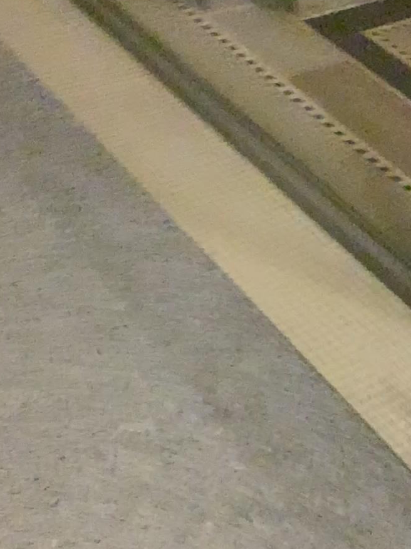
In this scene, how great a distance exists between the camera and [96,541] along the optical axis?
1.51 metres

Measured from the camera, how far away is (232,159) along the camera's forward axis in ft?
7.54

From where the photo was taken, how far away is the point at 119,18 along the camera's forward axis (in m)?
2.75

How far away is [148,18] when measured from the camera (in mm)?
2751

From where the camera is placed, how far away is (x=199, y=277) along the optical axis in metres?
1.97

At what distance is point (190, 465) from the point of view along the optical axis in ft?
5.33

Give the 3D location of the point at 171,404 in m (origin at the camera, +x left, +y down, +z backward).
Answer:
(0.06, 0.22, -1.72)

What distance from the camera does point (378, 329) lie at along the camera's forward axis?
189cm

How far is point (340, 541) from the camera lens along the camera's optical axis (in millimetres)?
1529

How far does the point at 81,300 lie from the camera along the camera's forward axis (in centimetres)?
190

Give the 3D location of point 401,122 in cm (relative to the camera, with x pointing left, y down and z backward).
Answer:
(-49, -38, -247)

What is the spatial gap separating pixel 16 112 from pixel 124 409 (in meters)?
0.96

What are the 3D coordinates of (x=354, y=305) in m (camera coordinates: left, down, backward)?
(-0.29, 0.06, -1.94)
